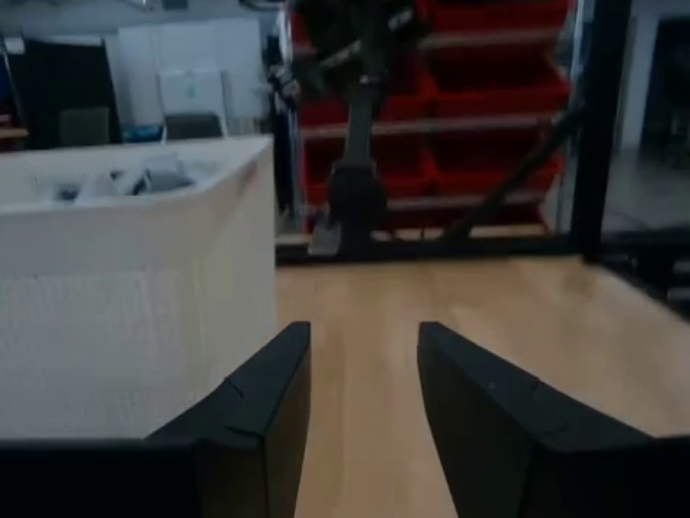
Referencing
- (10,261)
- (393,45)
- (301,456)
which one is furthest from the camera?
(393,45)

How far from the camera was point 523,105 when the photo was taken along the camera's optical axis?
2.017 metres

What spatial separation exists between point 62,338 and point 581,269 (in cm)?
69.5

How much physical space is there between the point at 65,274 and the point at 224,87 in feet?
14.686

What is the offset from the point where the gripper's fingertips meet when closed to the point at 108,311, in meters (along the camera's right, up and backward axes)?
(-0.094, 0.001, -0.059)

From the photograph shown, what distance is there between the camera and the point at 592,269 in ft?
2.277

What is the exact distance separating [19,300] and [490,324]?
1.558ft

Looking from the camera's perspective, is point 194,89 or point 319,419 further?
point 194,89

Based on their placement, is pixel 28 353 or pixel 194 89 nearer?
pixel 28 353

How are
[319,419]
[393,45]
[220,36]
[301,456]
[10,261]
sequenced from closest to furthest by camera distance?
[301,456], [10,261], [319,419], [393,45], [220,36]

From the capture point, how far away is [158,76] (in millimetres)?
4154

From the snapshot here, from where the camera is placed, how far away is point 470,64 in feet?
6.639

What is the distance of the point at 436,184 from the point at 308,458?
176.7cm

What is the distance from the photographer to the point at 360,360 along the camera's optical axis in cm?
47.5

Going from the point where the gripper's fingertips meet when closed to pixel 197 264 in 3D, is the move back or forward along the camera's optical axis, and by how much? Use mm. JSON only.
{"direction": "forward", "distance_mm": 66}

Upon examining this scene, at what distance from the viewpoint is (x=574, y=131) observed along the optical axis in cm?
70.0

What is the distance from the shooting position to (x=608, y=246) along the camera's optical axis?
2.448 feet

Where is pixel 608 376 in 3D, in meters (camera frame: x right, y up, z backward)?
(0.241, -0.108, -0.432)

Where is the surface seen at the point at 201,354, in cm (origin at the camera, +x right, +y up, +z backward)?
(-6.0, -4.0, -19.3)

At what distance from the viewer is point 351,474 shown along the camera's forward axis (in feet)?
1.074

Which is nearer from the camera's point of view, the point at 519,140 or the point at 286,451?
the point at 286,451

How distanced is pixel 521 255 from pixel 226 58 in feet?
13.465

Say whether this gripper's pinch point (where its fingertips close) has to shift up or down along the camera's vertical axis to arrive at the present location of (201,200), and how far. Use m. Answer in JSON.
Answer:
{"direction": "up", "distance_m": 0.042}

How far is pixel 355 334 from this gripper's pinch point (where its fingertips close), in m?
0.423

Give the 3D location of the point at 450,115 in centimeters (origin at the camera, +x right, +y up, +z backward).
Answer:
(45.3, 61.6, -202.6)

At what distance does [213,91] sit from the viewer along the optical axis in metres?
4.223

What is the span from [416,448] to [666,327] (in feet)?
1.135
